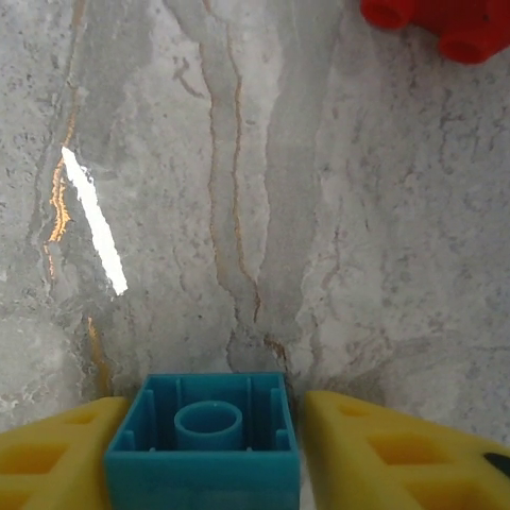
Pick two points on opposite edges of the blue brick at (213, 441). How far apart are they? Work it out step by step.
True size ≈ 3.1 cm
Endpoints: (112, 441), (295, 441)
Size in pixels = 295 − 112 = 183 px
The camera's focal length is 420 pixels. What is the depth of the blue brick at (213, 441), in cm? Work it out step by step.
Distance = focal length × true size / size in pixels = 420 × 3.1 / 183 = 7.1 cm
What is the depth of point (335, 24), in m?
0.08
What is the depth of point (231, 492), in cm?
6.6
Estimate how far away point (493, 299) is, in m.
0.09
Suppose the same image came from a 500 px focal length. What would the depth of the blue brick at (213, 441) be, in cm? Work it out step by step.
Distance = focal length × true size / size in pixels = 500 × 3.1 / 183 = 8.5 cm
